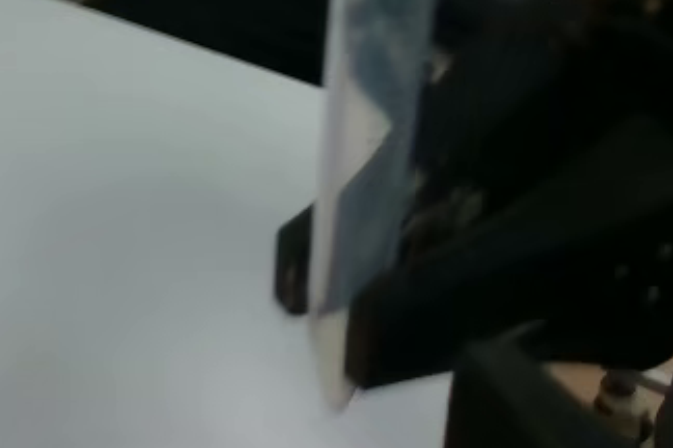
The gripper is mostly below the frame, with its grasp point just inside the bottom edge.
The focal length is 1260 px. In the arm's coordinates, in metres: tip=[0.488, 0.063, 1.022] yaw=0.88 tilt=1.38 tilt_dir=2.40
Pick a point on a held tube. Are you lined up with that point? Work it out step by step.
Held tube: pixel (379, 102)
Where the gripper would land if lowered vertically: below the picture
Offset right in the picture ≈ 0.038 m
Offset up in the picture ≈ 0.092 m
Picture right, in the arm's axes = (cos(yaw), sin(yaw)) = (cos(0.88), sin(0.88)) = (0.637, 0.771)
Picture up, in the arm's axes = (-sin(yaw), cos(yaw)) = (-0.771, 0.637)
Move = offset right × picture right + offset up × picture up = 0.038 × (0.637, 0.771) + 0.092 × (-0.771, 0.637) = (-0.047, 0.088) m
Target = tip + move = (0.488, 0.063) + (-0.047, 0.088) = (0.441, 0.151) m
Distance to move = √((-0.047)² + 0.088²) = 0.100 m
Lined up (within 0.02 m)? 0.100 ≥ 0.02, so no
